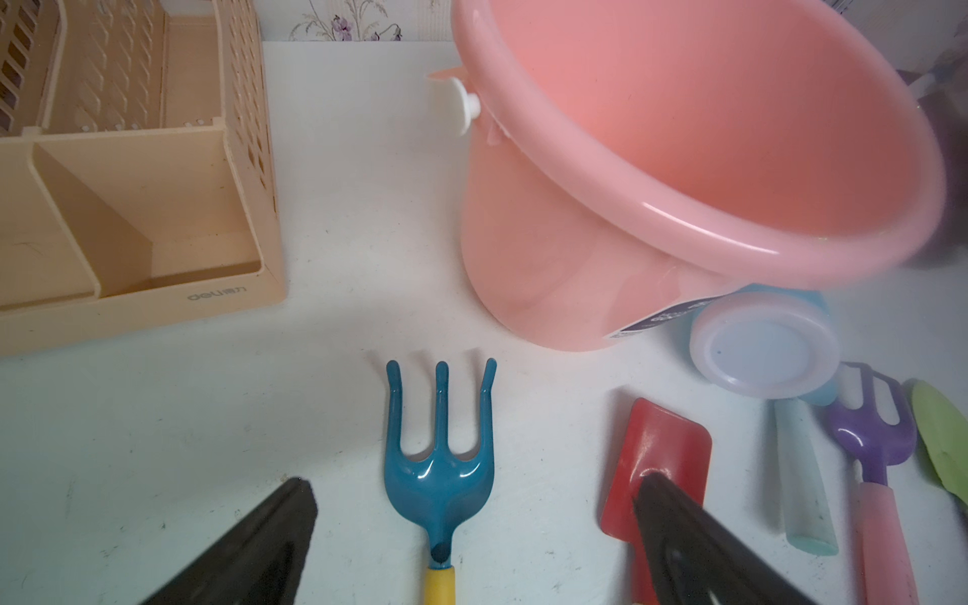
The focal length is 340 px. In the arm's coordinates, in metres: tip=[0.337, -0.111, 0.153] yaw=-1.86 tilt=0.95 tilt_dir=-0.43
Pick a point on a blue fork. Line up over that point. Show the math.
Blue fork: at (439, 467)
Going straight down, the gripper lands at: (439, 485)
Error right in the image ~ 0.000 m
Error up in the image ~ 0.009 m
Image right, in the arm's axes = (cos(yaw), sin(yaw)) = (cos(-1.86), sin(-1.86)) = (-0.285, -0.958)
Image up, in the arm's axes = (-sin(yaw), cos(yaw)) = (0.958, -0.285)
Move = error right * image right + error up * image up = 0.000 * (-0.285, -0.958) + 0.009 * (0.958, -0.285) = (0.009, -0.003) m
Goal = tip + move = (0.337, -0.111) + (0.009, -0.003) = (0.346, -0.114) m
Distance to move = sqrt(0.009**2 + (-0.003)**2) = 0.009 m
Lined up before moving (within 0.02 m)? 0.009 < 0.02, so yes
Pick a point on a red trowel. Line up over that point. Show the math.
Red trowel: at (657, 450)
Going straight down, the gripper lands at: (439, 485)
Error right in the image ~ 0.157 m
Error up in the image ~ 0.020 m
Image right, in the arm's axes = (cos(yaw), sin(yaw)) = (cos(-1.86), sin(-1.86)) = (-0.285, -0.958)
Image up, in the arm's axes = (-sin(yaw), cos(yaw)) = (0.958, -0.285)
Move = error right * image right + error up * image up = 0.157 * (-0.285, -0.958) + 0.020 * (0.958, -0.285) = (-0.026, -0.156) m
Goal = tip + move = (0.337, -0.111) + (-0.026, -0.156) = (0.311, -0.267) m
Distance to move = sqrt((-0.026)**2 + (-0.156)**2) = 0.158 m
Lined up before moving (within 0.02 m)? 0.158 >= 0.02, so no
